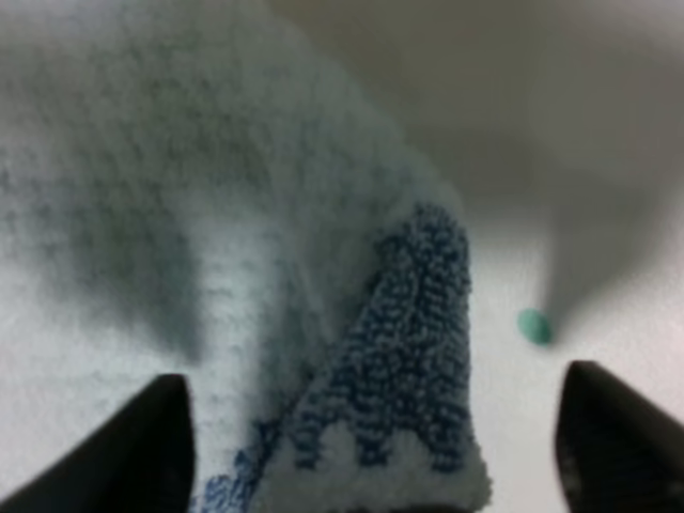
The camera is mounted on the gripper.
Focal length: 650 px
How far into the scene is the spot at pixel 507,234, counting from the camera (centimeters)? 12.6 centimeters
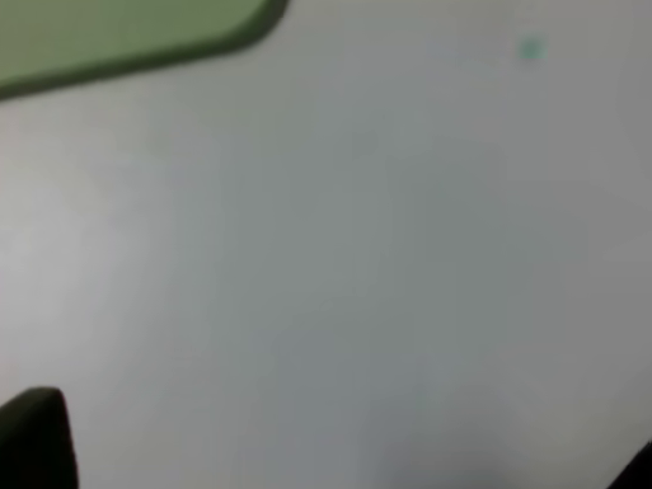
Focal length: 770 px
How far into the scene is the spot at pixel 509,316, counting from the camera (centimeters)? 33.1 centimeters
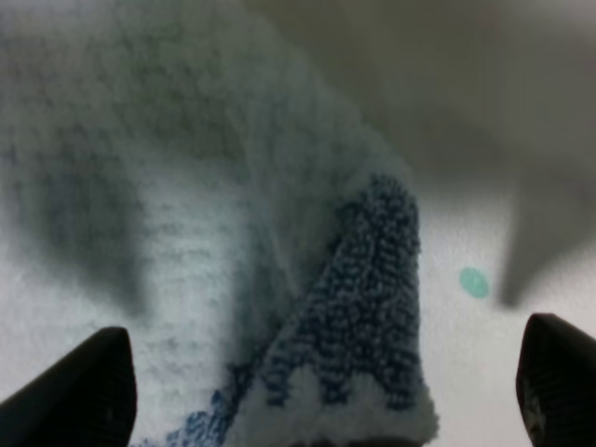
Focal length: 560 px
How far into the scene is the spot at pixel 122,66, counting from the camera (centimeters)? 11.1 centimeters
